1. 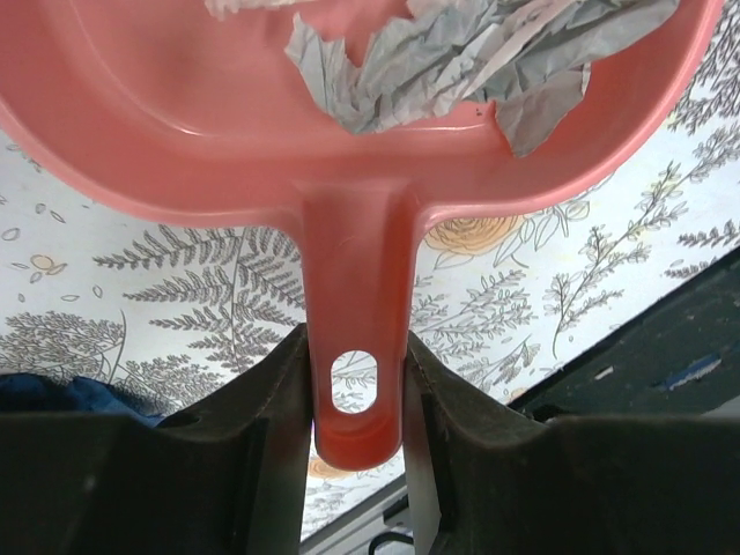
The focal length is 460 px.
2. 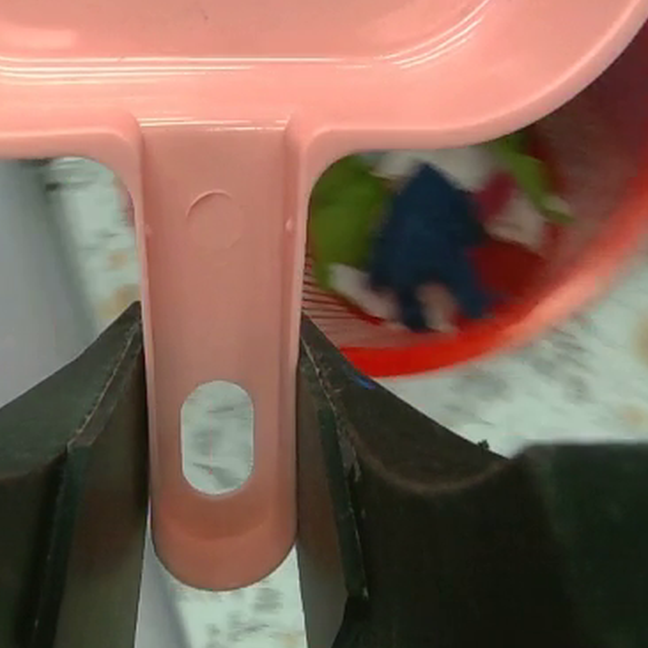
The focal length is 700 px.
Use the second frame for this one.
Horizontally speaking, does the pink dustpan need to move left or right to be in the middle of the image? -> right
